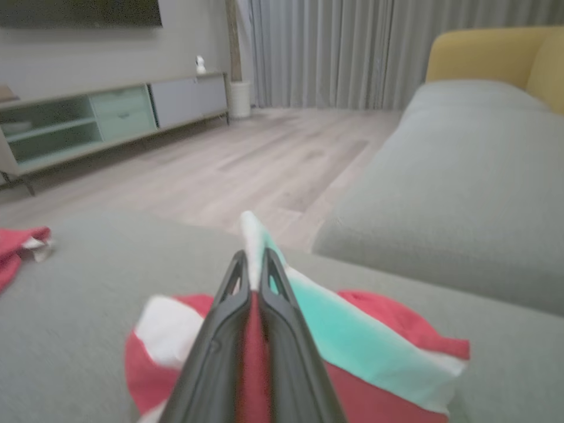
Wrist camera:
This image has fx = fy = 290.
1. Depth estimate for the spot at (x=386, y=127), please. (Unit: centimeters)
Around 255.5 cm.
2. please estimate depth for the spot at (x=97, y=30)
(Unit: centimeters)
Its depth is about 199.5 cm.
3. Which has the larger depth value, the spot at (x=204, y=272) or the spot at (x=144, y=351)?
the spot at (x=204, y=272)
4. Can you see whether the spot at (x=443, y=333) or the spot at (x=134, y=274) is farther from the camera?
I'd go with the spot at (x=134, y=274).
5. What's the 3D distance the spot at (x=443, y=333) to the spot at (x=204, y=272)? (Unit: centimeters)
About 22.1 cm apart.
6. What depth would a depth sensor at the camera report for the spot at (x=177, y=264)? (Unit: centimeters)
The spot at (x=177, y=264) sits about 31.6 cm away.
